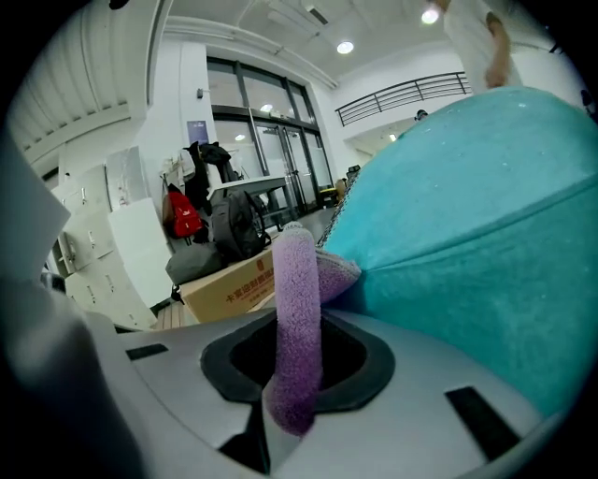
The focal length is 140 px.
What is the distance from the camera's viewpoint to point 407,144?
0.475 feet

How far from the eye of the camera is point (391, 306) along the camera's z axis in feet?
0.267

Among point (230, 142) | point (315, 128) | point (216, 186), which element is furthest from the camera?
point (315, 128)

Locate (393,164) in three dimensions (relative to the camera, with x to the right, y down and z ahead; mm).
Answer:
(124, -98, 158)

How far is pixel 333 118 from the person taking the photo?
13.440 ft

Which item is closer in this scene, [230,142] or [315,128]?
[230,142]

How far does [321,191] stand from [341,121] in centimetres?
331.3

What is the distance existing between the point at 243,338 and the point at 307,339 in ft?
0.128

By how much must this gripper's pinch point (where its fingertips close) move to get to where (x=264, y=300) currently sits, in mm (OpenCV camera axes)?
(-212, 322, 663)

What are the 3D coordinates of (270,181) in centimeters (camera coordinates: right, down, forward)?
(-29.4, -50.9, 123.8)

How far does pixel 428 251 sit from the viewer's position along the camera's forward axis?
6.6 centimetres

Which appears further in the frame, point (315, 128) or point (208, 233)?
point (315, 128)

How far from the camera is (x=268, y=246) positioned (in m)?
0.913

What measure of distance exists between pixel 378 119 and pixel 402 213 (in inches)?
226.36

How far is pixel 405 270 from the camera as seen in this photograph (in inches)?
3.02

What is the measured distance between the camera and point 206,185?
139.5cm

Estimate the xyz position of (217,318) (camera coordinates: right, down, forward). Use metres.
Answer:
(-0.427, 0.410, 0.585)

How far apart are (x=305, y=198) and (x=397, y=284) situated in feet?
11.905

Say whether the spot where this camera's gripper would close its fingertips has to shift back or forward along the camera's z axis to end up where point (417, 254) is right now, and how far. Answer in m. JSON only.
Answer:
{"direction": "back", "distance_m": 0.035}

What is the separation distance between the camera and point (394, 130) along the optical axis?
3.788 metres

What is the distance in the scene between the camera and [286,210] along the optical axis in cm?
145.7

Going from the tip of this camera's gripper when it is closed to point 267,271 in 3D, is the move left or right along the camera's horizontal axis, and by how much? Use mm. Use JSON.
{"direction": "left", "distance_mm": 197}

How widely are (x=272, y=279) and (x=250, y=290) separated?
0.495 feet

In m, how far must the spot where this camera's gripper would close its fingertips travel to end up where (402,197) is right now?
0.133

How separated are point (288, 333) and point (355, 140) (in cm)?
642.5

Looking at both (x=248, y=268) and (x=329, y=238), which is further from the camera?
(x=248, y=268)

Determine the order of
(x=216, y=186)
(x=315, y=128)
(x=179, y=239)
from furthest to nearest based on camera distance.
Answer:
(x=315, y=128) > (x=179, y=239) > (x=216, y=186)
